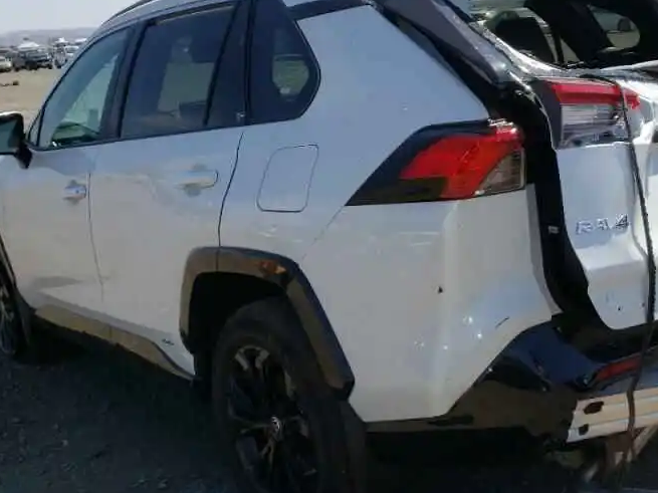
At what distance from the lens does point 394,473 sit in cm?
316

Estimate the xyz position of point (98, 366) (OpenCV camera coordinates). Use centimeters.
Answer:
(-127, 67, 561)

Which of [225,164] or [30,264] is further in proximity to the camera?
[30,264]

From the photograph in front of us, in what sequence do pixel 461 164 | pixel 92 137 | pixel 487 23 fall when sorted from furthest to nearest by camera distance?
1. pixel 92 137
2. pixel 487 23
3. pixel 461 164

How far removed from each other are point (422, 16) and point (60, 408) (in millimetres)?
3038

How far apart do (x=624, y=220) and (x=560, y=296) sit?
0.30 m

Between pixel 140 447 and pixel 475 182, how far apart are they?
2.44 metres

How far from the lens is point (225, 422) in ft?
12.0

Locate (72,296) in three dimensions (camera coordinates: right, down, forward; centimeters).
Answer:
(-121, 24, 480)

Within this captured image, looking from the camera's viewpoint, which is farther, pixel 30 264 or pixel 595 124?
pixel 30 264

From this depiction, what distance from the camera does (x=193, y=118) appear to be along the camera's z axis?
3.83m

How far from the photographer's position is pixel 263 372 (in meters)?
3.49

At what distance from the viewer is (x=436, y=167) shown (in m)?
2.75

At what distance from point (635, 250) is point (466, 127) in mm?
618

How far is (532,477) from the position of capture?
152 inches

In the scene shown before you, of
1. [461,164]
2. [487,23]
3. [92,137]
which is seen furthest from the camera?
[92,137]

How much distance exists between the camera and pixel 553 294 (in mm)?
2788

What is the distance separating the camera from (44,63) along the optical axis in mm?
81191

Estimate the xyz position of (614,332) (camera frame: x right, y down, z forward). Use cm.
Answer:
(82, 25, 280)

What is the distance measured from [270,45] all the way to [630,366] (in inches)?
66.0

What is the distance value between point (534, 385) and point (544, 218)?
18.4 inches

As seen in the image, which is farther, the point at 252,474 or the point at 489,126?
the point at 252,474

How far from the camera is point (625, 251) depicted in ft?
9.22
